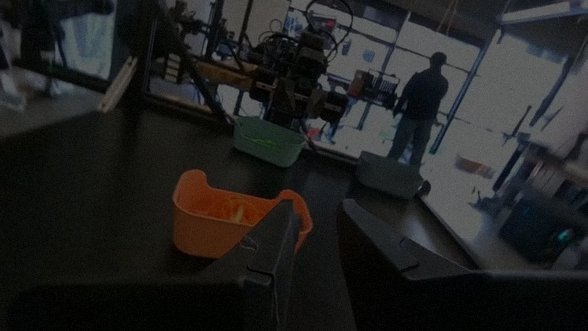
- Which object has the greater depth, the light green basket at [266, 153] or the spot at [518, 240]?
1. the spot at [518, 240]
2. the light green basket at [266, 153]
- 1
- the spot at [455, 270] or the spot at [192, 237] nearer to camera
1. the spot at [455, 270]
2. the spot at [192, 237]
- 1
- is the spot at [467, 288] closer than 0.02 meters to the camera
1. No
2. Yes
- 1
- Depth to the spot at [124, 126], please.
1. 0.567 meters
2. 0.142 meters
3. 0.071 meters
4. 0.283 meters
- 1
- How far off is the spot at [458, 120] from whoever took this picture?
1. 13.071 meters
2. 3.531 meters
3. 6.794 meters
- 2
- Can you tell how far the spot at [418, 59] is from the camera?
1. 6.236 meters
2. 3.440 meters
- 2
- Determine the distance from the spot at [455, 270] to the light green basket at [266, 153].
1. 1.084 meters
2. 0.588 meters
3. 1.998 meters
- 2
